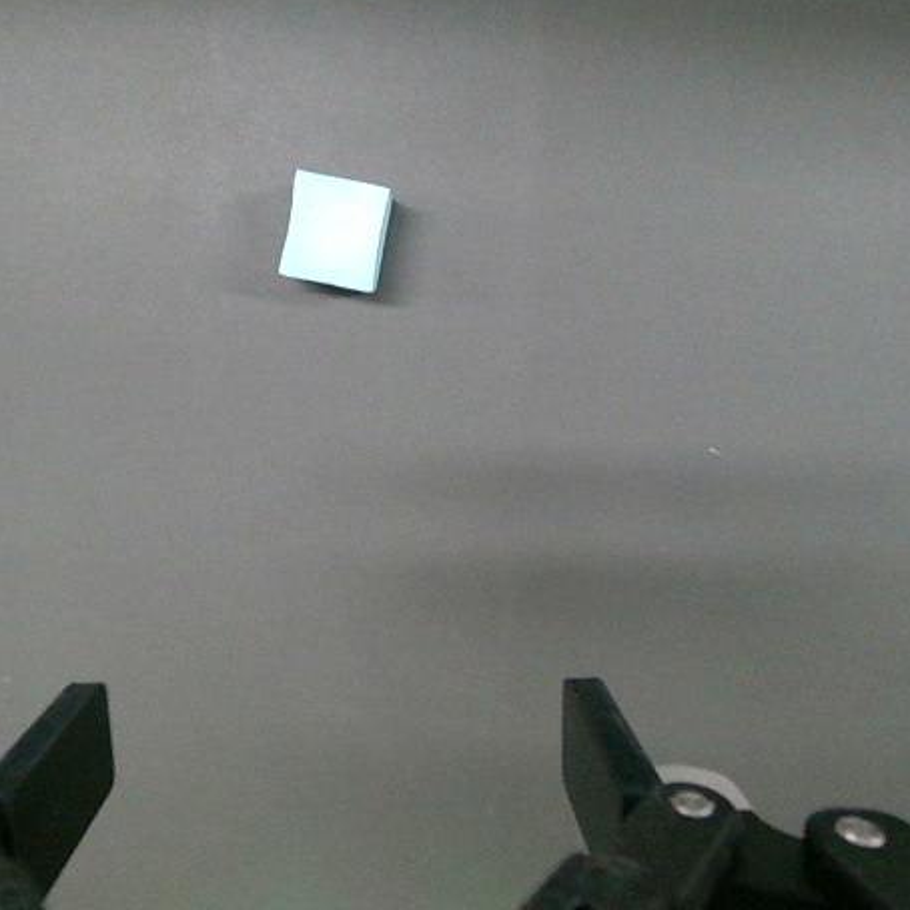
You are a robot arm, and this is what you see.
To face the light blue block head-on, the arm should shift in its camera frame up.
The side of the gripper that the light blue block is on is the left.
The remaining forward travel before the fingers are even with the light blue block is 31.3 cm.
